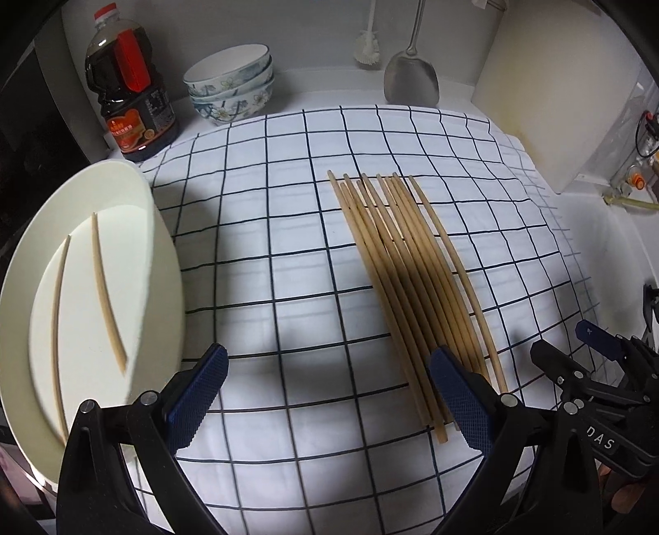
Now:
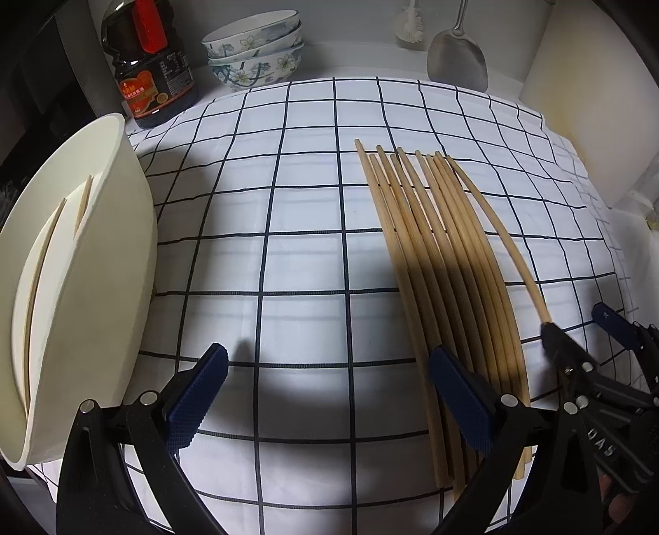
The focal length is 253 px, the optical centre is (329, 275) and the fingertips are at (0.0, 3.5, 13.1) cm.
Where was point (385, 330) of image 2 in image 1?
[366, 316]
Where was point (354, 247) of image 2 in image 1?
[337, 259]
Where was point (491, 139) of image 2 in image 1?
[441, 152]
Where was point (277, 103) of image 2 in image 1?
[257, 139]
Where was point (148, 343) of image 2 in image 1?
[187, 351]
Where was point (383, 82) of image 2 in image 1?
[346, 110]
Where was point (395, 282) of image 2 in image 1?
[370, 282]
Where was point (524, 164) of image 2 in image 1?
[471, 170]
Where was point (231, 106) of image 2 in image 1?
[216, 142]
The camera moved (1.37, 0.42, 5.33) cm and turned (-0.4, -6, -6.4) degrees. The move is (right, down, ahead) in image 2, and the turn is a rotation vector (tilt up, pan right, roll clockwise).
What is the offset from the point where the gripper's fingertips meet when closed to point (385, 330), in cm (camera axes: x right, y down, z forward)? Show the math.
Match in image 1: (366, 316)
Lens distortion: small
Corrected for the turn = (366, 316) rotated by (0.4, 6, 6.4) degrees = (389, 320)
Shift in y = 320 - 330 = -10 px
Pixels from centre = 320 - 275 = 45 px
Depth = (focal length * move down - pixels from centre * move ahead) / shift = (253 * 0.42 - 45 * 5.33) / (-10) = (106.26 - 239.85) / (-10) = -133.59 / (-10) = 13.4 cm
Right of the camera: about 3.1 cm
Down from the camera: about 3.0 cm
From the fingertips = (right, down, depth) - fingertips = (3.1, 3.0, 13.4) - (0.0, 3.5, 13.1) = (3.1, -0.5, 0.3) cm
Between the fingers? maybe
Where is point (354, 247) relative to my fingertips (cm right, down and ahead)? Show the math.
Match in image 1: (337, 259)
Lens distortion: small
Corrected for the turn = (337, 259) rotated by (0.4, 6, 6.4) degrees = (366, 260)
Shift in y = 260 - 247 = 13 px
Pixels from centre = 260 - 275 = -15 px
Depth = (focal length * move down - pixels from centre * move ahead) / shift = (253 * 0.42 - (-15) * 5.33) / 13 = (106.26 - (-79.95)) / 13 = 186.21 / 13 = 14.3 cm
Right of the camera = (x - centre x) * depth / focal length = (354 - 329) * 14.3 / 253 = 1.4 cm
Down from the camera = (y - centre y) * depth / focal length = (247 - 275) * 14.3 / 253 = -1.6 cm
From the fingertips = (right, down, depth) - fingertips = (1.4, -1.6, 14.3) - (0.0, 3.5, 13.1) = (1.4, -5.1, 1.2) cm
Between the fingers? no
